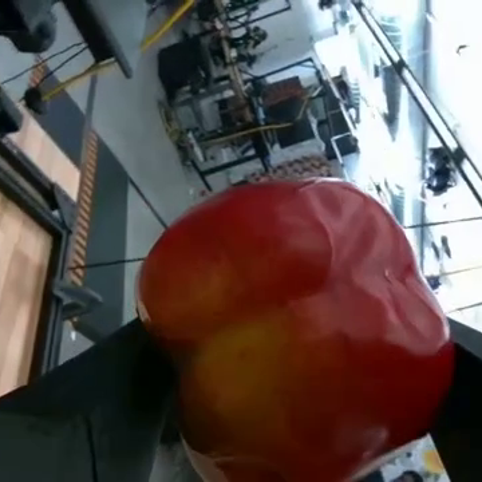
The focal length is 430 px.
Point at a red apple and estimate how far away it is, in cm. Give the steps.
Pixel: (295, 322)
Edges: (178, 374), (425, 285)
Apparent size = √((425 − 178)² + (374 − 285)²) = 263 px
True size ≈ 4.9 cm
Depth = focal length × true size ÷ apparent size = 430 × 4.9 ÷ 263 = 8.0 cm
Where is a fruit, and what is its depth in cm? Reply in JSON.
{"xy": [216, 388], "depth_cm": 7.5}
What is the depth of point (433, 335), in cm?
7.7
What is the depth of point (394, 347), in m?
0.07
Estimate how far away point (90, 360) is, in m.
0.07
